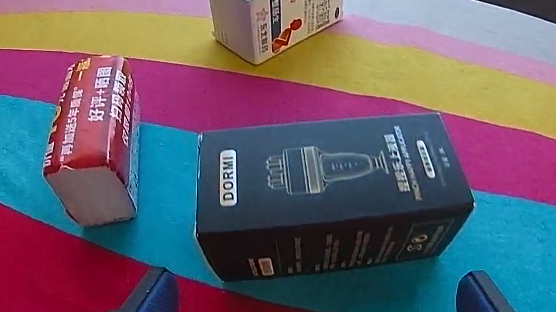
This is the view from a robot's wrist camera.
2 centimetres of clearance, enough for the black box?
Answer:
No
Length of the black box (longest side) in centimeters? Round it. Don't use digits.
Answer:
Eight centimetres
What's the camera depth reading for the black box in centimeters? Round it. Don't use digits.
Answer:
Eleven centimetres
